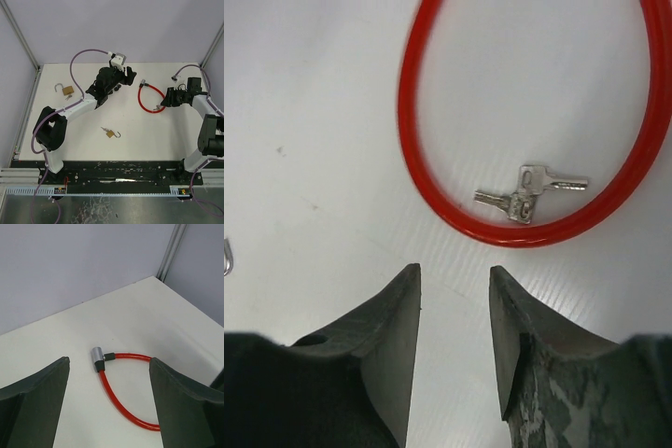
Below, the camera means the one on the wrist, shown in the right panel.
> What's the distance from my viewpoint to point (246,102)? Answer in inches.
Roughly 13 inches.
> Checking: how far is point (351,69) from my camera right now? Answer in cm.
Roughly 27 centimeters.
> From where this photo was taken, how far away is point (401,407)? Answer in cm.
Roughly 10 centimeters.
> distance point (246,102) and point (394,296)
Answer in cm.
Roughly 30 centimeters.
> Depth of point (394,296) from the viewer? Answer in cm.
Roughly 11 centimeters.
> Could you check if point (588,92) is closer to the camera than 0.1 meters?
No.
